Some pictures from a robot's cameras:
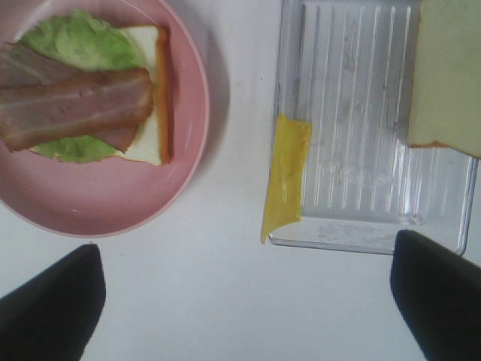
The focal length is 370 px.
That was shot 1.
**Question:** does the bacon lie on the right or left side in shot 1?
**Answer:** left

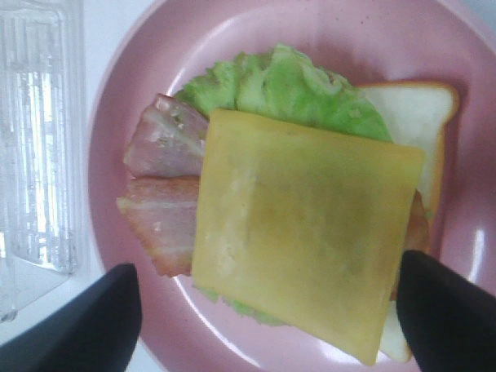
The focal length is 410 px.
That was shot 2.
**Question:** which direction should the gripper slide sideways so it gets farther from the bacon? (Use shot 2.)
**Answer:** right

